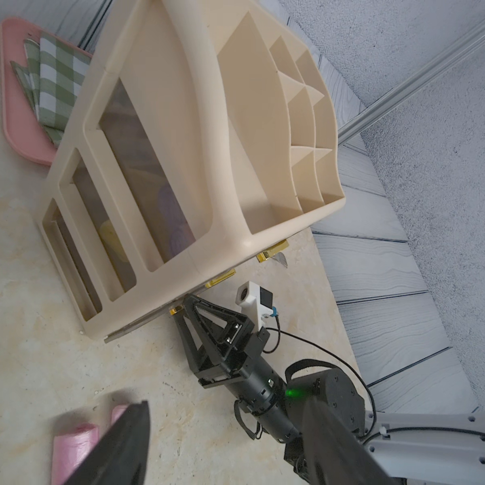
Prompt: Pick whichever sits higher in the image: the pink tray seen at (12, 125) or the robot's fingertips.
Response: In the image, the pink tray seen at (12, 125) appears higher than the robot's fingertips.

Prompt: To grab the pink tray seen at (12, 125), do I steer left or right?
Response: I'd say left.

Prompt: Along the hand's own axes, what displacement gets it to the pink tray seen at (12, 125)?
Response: You'd move 9.8 in left, 2.8 in up and 11.7 in forward.

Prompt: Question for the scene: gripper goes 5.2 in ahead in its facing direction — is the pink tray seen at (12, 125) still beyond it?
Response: yes

